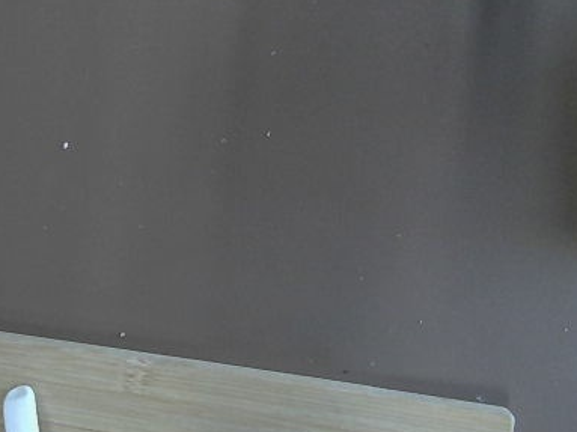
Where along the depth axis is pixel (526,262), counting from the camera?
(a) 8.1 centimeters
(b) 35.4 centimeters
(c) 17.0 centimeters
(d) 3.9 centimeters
b

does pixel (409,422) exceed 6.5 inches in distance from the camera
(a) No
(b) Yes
b

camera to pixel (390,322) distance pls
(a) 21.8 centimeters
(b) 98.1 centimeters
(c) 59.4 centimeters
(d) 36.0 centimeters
d

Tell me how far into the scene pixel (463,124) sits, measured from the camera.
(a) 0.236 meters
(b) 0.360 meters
b

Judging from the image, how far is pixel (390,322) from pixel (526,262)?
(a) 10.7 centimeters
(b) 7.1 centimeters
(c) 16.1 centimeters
b

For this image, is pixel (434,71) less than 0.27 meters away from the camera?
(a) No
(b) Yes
a

